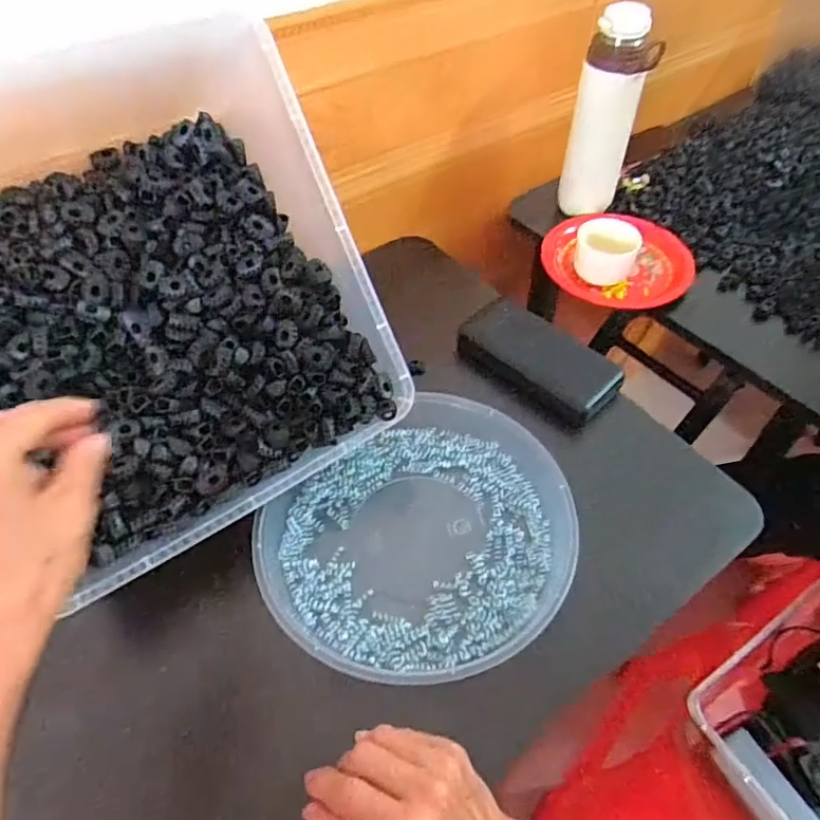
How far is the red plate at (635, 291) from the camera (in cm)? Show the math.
Edge pixels: (539, 257), (695, 267)
True size ≈ 18.2 cm
Size in pixels = √((695 − 539)² + (267 − 257)²) = 156 px
Focal length ≈ 590 px
Distance from the camera = focal length × true size ÷ size in pixels = 590 × 18.2 ÷ 156 = 68.8 cm
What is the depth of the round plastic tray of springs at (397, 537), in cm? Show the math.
Edge pixels: (299, 646), (555, 460)
True size ≈ 24.3 cm
Size in pixels = √((555 − 299)² + (646 − 460)²) = 316 px
Distance from the camera = focal length × true size ÷ size in pixels = 590 × 24.3 ÷ 316 = 45.4 cm
